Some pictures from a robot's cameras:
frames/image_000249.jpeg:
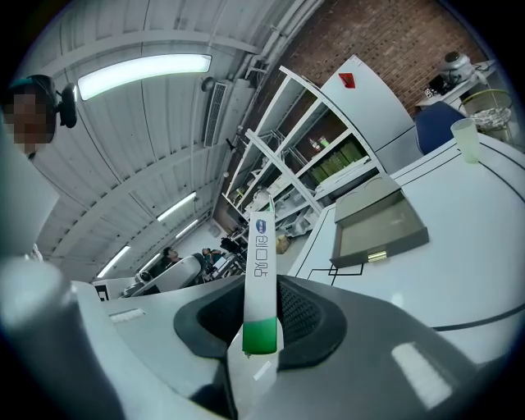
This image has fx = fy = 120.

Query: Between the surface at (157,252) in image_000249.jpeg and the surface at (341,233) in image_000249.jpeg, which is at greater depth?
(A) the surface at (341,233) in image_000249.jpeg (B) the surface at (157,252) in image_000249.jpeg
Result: B
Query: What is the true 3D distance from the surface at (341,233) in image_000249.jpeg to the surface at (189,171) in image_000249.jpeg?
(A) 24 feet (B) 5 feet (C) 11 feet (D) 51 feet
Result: C
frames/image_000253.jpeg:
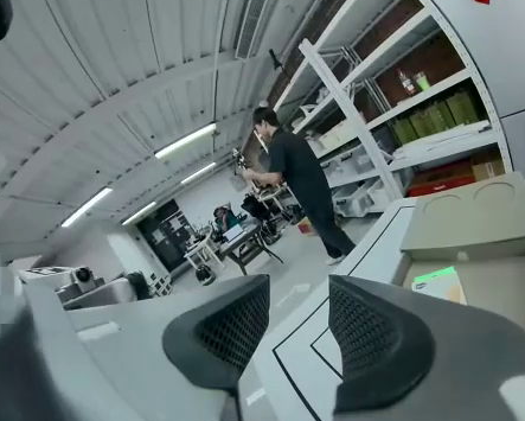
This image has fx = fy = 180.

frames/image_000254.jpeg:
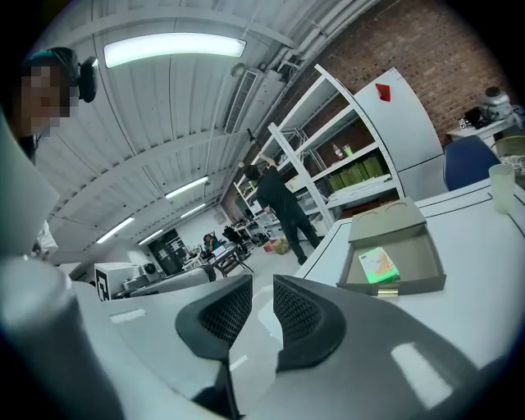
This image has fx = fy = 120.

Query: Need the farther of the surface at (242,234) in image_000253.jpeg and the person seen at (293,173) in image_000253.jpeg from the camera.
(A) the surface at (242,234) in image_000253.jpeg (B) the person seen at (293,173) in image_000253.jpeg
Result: A
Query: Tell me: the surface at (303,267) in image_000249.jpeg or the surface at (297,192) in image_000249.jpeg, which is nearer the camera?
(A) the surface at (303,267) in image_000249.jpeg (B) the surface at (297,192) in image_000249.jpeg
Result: A
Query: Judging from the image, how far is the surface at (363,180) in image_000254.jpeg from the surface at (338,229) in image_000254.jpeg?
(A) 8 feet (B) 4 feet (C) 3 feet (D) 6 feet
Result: B
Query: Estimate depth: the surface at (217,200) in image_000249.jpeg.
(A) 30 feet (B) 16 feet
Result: B
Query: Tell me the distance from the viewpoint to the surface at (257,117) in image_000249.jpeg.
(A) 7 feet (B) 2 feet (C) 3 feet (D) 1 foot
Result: A
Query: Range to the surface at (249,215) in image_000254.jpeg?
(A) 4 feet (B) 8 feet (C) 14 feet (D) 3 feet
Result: C
